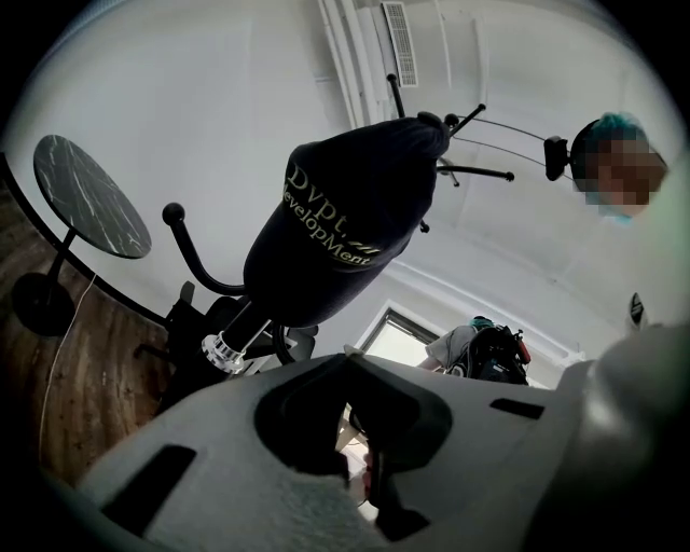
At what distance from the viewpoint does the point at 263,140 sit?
1.06m

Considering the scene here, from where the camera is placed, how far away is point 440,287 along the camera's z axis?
1.46m

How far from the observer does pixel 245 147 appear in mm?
987

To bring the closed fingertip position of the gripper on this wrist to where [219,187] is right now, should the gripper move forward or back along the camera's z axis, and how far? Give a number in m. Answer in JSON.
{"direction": "forward", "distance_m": 0.881}

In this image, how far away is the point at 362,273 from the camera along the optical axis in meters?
0.13

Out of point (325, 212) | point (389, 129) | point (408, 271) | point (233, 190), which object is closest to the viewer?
point (389, 129)

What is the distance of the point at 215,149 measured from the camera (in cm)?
82.9

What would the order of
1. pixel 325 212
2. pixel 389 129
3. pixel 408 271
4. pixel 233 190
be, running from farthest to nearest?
pixel 408 271 → pixel 233 190 → pixel 325 212 → pixel 389 129

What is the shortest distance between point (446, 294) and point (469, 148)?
5.412ft

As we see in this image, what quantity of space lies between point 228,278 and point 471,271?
278.0 cm

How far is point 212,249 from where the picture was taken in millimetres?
1156

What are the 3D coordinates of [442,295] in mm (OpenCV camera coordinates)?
(986, 217, 1513)

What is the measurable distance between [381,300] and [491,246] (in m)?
1.78

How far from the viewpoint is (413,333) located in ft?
6.17

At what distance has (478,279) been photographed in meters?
1.72

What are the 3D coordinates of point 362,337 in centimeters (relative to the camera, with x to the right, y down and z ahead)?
(19.4, 72.4, 178.6)

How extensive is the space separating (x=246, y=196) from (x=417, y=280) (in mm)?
1817

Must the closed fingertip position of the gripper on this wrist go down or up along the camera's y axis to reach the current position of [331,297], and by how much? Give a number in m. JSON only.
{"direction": "up", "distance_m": 0.034}

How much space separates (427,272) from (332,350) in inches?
51.33

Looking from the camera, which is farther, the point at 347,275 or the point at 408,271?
the point at 408,271

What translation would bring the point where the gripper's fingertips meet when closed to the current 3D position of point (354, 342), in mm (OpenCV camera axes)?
(86, 702, 1629)

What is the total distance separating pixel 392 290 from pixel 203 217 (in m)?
2.08

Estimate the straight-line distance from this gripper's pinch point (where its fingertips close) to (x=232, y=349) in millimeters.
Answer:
134

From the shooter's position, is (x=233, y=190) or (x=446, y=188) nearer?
(x=233, y=190)

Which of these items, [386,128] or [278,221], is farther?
[278,221]

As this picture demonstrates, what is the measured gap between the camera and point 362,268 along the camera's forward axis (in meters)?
0.12

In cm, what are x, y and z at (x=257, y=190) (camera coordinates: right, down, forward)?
(-78.0, -74.5, 124.0)
